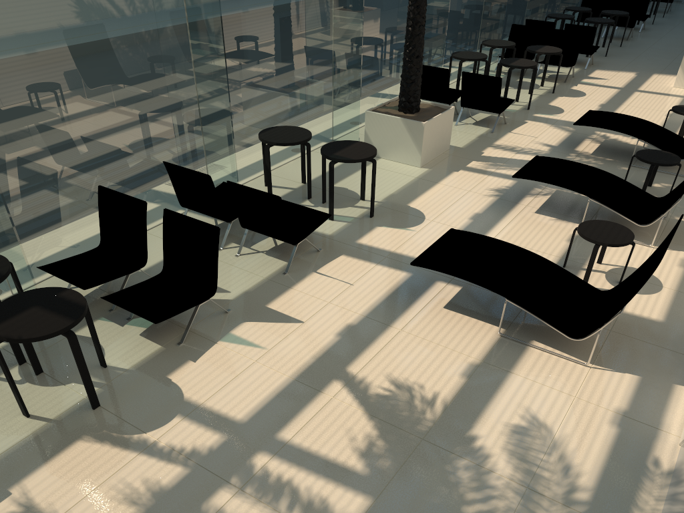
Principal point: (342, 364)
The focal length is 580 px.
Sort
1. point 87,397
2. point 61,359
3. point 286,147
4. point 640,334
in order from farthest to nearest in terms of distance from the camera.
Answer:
point 286,147
point 640,334
point 61,359
point 87,397

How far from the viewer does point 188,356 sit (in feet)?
16.8

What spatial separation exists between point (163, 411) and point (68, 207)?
281 centimetres

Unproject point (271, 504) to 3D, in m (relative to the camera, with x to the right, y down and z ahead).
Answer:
(-0.47, 0.94, 3.92)

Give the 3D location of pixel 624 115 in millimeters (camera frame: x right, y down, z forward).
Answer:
(4508, -3968, 9281)

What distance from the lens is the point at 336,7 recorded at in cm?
830

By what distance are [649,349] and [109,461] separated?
4693mm

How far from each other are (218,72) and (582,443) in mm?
5449

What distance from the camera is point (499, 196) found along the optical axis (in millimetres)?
7897

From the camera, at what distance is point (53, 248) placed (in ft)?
19.8

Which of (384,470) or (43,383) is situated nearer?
(384,470)

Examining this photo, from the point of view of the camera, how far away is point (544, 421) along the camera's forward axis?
15.0ft

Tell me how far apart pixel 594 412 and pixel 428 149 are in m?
5.43

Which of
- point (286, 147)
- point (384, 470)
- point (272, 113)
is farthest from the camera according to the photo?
point (286, 147)

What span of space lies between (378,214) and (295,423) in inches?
151

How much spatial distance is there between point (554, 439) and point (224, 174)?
5.15 m

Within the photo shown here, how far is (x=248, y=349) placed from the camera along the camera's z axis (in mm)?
5224

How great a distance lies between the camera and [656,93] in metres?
12.1

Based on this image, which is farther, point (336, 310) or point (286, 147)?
point (286, 147)

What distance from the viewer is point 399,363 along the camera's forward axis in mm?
5100

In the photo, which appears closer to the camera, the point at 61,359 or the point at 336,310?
the point at 61,359

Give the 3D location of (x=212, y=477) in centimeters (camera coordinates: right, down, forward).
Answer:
(-91, 79, 408)

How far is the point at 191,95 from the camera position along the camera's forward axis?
22.3ft
